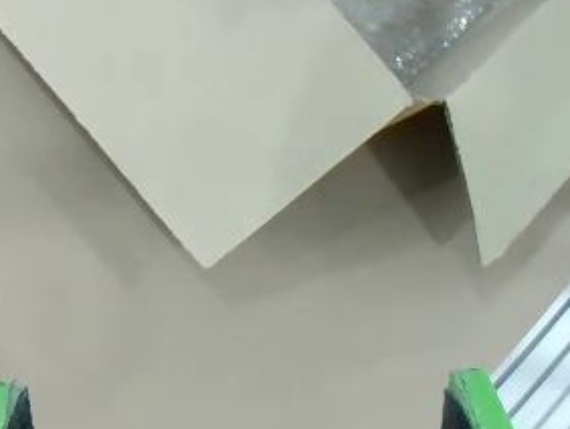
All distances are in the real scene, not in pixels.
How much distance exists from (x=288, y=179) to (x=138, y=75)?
8.6 centimetres

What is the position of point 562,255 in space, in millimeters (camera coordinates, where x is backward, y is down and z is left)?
(-467, 28, -186)

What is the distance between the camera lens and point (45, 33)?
0.338 metres

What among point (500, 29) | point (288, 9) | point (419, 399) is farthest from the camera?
point (419, 399)

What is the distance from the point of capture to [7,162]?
0.369 m

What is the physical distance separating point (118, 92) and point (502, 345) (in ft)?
0.915

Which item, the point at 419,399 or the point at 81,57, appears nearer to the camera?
the point at 81,57

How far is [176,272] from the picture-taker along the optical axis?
0.391 metres

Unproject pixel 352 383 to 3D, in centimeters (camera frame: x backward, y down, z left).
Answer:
(-41.4, 9.7, -4.0)

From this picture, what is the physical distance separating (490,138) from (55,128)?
22.7 cm

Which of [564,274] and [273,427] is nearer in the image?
[273,427]

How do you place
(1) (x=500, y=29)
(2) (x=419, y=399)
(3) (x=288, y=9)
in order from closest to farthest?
1. (3) (x=288, y=9)
2. (1) (x=500, y=29)
3. (2) (x=419, y=399)

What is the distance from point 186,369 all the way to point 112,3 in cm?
19.4

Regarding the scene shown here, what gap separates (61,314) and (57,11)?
0.156 meters

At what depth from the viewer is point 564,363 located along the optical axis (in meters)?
0.631

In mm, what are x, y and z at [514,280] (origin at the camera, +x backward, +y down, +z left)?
(-453, 42, -147)

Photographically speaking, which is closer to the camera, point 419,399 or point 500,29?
point 500,29

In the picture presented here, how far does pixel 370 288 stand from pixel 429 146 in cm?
9.5

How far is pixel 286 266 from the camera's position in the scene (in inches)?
16.13

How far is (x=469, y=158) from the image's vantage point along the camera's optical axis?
1.147 ft

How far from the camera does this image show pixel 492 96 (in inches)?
13.58

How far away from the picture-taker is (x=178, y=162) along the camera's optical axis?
0.347 meters

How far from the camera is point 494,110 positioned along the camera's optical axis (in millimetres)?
348
